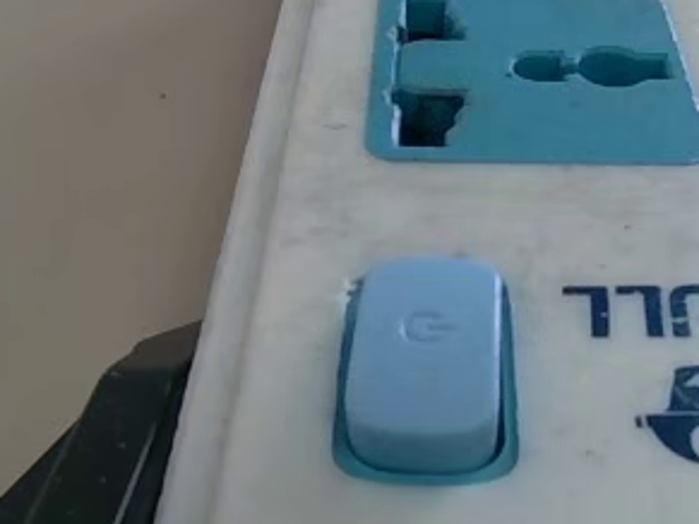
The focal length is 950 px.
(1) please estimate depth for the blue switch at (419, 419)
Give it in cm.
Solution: 6.4 cm
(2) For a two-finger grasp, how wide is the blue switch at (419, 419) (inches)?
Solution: 0.4 in
